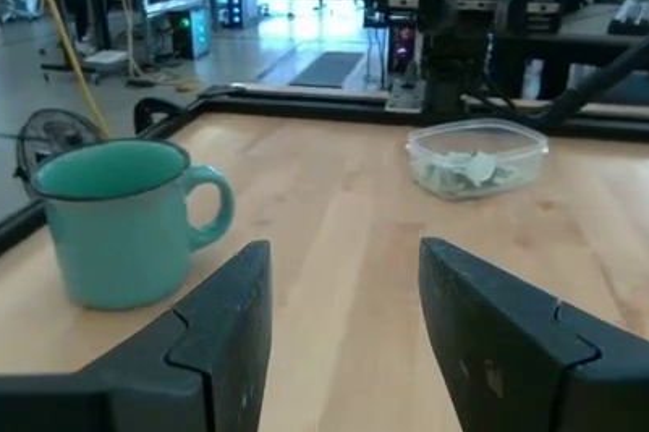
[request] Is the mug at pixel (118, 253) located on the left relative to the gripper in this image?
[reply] Yes.
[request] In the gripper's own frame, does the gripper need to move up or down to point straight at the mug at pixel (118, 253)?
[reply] Down.
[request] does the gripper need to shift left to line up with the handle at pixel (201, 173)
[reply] Yes.
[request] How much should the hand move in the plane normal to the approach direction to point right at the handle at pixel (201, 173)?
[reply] 3.3 inches to the left and 3.6 inches down.
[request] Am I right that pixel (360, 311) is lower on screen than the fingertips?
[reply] Yes.
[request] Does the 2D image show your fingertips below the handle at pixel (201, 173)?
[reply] Yes.
